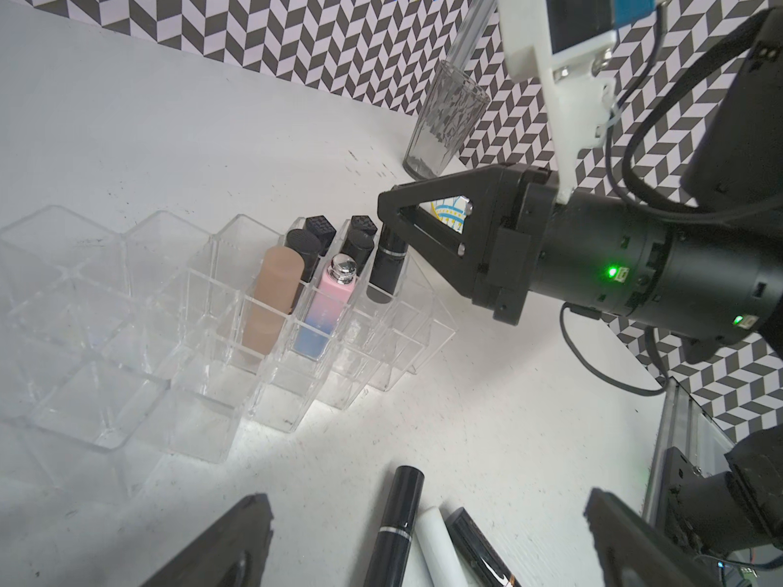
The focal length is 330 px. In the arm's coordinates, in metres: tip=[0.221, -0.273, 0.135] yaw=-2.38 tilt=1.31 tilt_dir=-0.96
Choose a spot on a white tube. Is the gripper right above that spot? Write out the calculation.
White tube: at (436, 545)
Going straight down, the gripper lands at: (298, 581)
Error right in the picture ≈ 0.076 m
Error up in the picture ≈ 0.020 m
Picture right, in the arm's axes = (cos(yaw), sin(yaw)) = (cos(-2.38), sin(-2.38)) = (-0.724, -0.690)
Picture up, in the arm's axes = (-sin(yaw), cos(yaw)) = (0.690, -0.724)
Move = error right * picture right + error up * picture up = 0.076 * (-0.724, -0.690) + 0.020 * (0.690, -0.724) = (-0.041, -0.067) m
New position = tip + move = (0.221, -0.273) + (-0.041, -0.067) = (0.180, -0.340) m
Length of the move = sqrt((-0.041)^2 + (-0.067)^2) = 0.079 m
Lined up (within 0.02 m)? 0.079 >= 0.02, so no
